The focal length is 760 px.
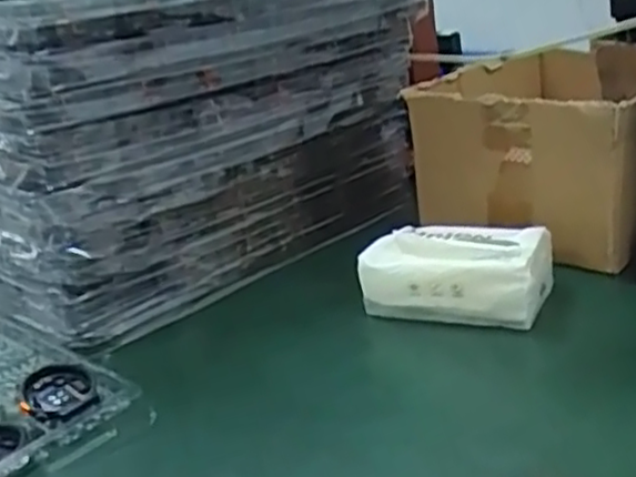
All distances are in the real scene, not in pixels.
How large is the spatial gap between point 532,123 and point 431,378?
25.4 centimetres

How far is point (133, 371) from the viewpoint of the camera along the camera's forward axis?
590 mm

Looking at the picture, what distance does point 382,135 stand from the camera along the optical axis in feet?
2.786

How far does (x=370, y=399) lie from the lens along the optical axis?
0.512 meters

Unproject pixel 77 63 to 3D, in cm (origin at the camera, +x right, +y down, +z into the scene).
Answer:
(-17.7, -13.0, 58.9)

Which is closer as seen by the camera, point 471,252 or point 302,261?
point 471,252

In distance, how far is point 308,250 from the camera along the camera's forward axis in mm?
782

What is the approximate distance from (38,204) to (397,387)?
305 mm

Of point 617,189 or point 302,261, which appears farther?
point 302,261

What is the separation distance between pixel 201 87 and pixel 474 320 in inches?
11.81

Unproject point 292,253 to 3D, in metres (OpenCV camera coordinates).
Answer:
(-0.024, 0.015, 0.771)

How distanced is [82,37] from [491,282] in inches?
14.11

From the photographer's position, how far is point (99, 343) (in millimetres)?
640

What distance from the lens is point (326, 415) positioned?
502 mm

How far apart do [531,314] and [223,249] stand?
0.946ft

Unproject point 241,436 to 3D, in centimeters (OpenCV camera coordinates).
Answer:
(-4.8, 12.7, 49.7)

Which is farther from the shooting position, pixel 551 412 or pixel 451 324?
pixel 451 324

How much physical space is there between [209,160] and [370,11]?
233 mm

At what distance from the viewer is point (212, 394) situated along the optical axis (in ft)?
1.786

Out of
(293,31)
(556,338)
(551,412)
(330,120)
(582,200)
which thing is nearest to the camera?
(551,412)

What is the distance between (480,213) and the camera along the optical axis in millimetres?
698

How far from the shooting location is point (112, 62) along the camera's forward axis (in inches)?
23.57

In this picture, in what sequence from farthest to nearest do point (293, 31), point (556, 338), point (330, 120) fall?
point (330, 120)
point (293, 31)
point (556, 338)
